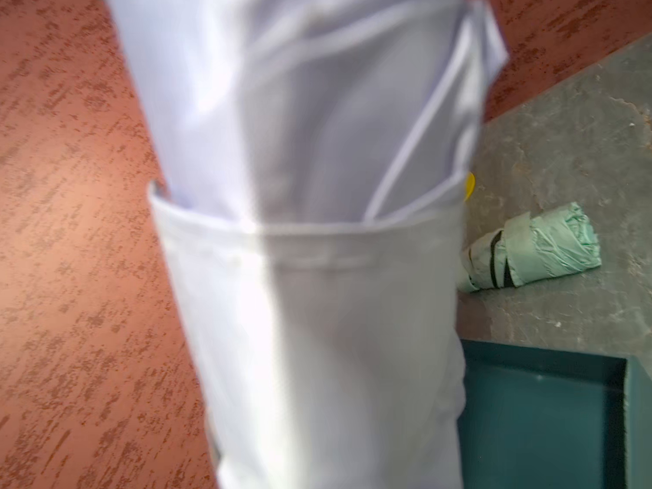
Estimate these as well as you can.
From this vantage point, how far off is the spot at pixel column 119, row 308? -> 580 mm
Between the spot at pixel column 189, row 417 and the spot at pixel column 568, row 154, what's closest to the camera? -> the spot at pixel column 568, row 154
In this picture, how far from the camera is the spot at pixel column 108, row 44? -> 646 mm
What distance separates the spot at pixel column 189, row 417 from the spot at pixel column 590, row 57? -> 976 mm
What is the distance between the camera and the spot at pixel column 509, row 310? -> 363 mm
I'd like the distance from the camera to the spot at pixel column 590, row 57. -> 484 mm
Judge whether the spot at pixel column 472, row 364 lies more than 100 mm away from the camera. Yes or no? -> yes
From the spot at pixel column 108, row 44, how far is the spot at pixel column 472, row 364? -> 877 mm
